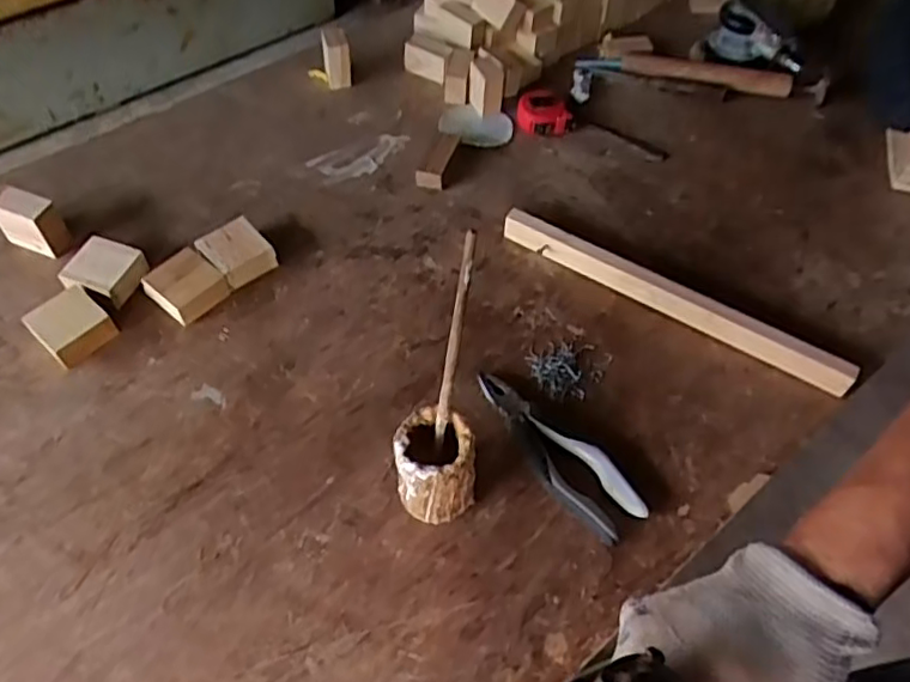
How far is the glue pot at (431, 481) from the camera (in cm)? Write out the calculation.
Edge pixels: (434, 406), (434, 525)
Physical size parallel to the image plane ≈ 9.9 cm
Size in pixels = 525 - 406 = 119 px
Focal length ≈ 700 px
Distance = focal length * physical size / size in pixels = 700 * 9.9 / 119 = 58.2 cm
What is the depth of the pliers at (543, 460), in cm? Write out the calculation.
Edge pixels: (487, 373), (631, 516)
Physical size parallel to the image plane ≈ 18.4 cm
Size in pixels = sqrt((631 - 487)^2 + (516 - 373)^2) = 203 px
Distance = focal length * physical size / size in pixels = 700 * 18.4 / 203 = 63.4 cm
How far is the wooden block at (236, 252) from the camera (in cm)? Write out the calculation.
Edge pixels: (193, 243), (278, 265)
Physical size parallel to the image plane ≈ 9.4 cm
Size in pixels = sqrt((278 - 193)^2 + (265 - 243)^2) = 88 px
Distance = focal length * physical size / size in pixels = 700 * 9.4 / 88 = 74.8 cm
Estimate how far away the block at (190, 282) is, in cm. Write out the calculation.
Edge pixels: (159, 306), (213, 265)
Physical size parallel to the image plane ≈ 7.0 cm
Size in pixels = sqrt((213 - 159)^2 + (306 - 265)^2) = 68 px
Distance = focal length * physical size / size in pixels = 700 * 7.0 / 68 = 72.1 cm
